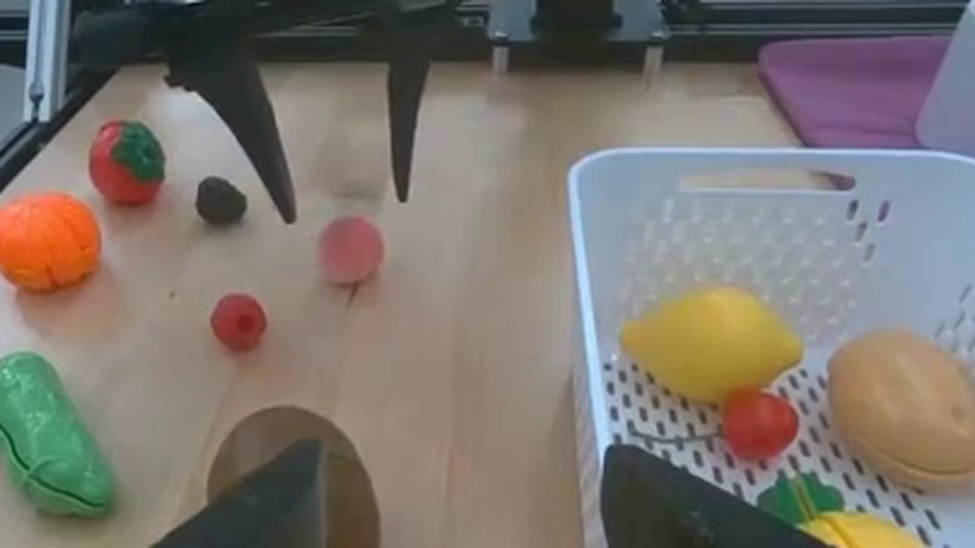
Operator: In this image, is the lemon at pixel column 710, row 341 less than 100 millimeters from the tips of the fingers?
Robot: No
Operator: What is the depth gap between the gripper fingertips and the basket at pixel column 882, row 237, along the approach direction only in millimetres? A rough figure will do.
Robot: 194
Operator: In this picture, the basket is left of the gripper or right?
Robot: right
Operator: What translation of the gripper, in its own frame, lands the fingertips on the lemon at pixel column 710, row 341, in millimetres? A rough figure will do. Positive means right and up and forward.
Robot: [107, -37, 175]
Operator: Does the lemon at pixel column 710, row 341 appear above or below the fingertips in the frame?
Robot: Above
